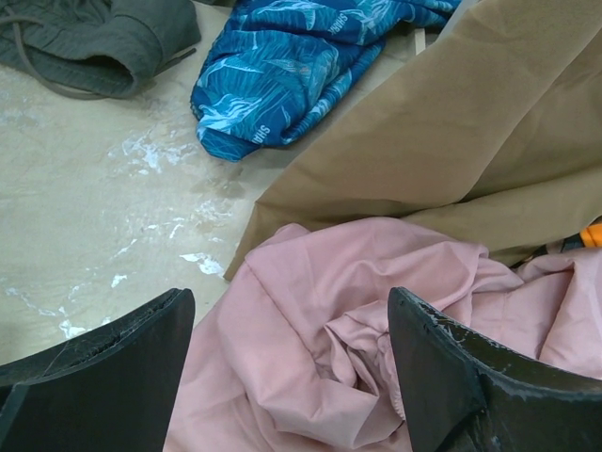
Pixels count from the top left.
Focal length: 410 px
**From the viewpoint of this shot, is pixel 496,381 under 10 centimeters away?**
Yes

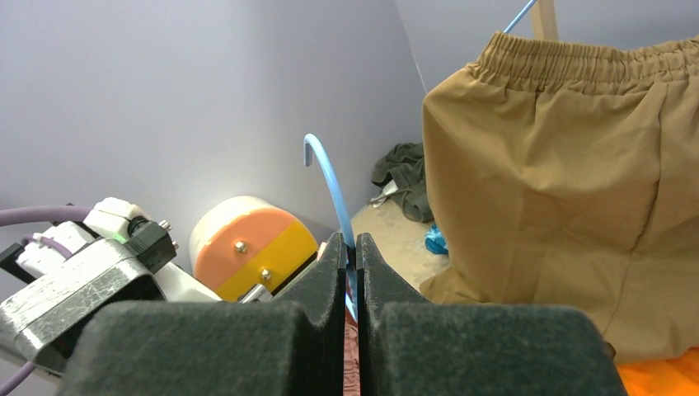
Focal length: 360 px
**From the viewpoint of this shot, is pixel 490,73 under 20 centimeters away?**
No

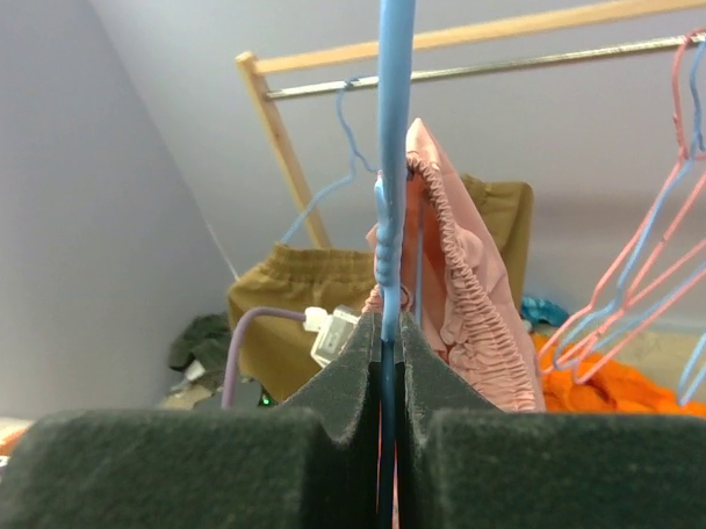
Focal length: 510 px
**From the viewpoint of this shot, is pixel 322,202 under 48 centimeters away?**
No

